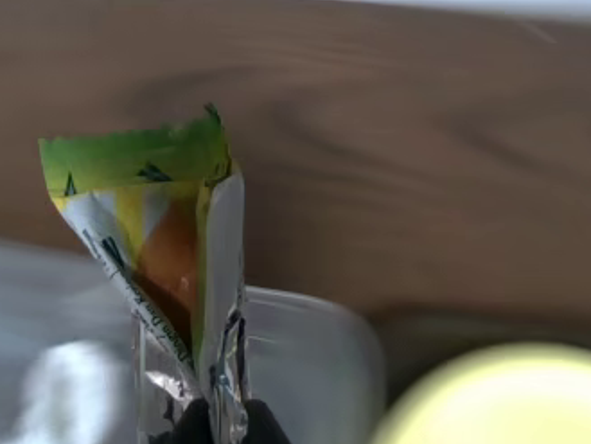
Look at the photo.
* **true distance the spot at (329, 142) to the spot at (521, 123) (meters):** 0.119
* **farther object (the spot at (58, 238) | the spot at (329, 142)):** spot at (329, 142)
* **the spot at (489, 195) distance from viewpoint (meters):** 0.342
* **extra camera distance the spot at (521, 123) compared to the spot at (38, 425) (meters):** 0.124
* **the spot at (58, 238) distance from the spot at (489, 195) (meters):** 0.236
* **the spot at (423, 139) distance to camera (meters):** 0.353
